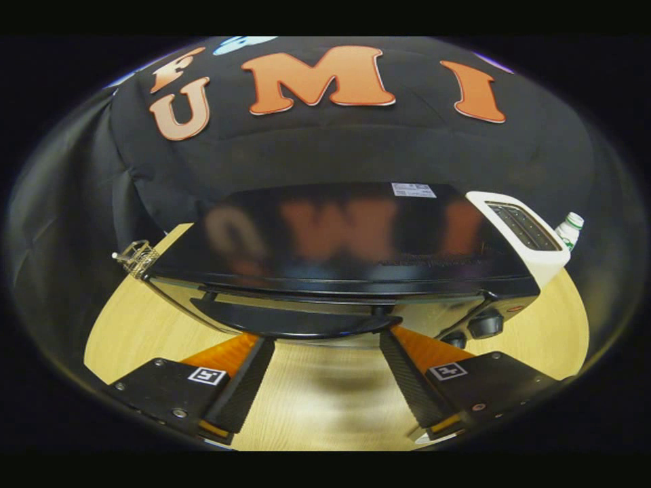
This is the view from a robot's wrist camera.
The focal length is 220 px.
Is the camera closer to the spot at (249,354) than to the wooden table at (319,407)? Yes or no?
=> yes
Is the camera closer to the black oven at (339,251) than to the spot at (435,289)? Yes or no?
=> no
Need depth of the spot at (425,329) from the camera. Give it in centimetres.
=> approximately 17.8 centimetres
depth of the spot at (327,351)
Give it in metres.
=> approximately 0.280 metres
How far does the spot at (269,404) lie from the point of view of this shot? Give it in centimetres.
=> approximately 21.2 centimetres
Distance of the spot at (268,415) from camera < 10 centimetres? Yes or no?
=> no
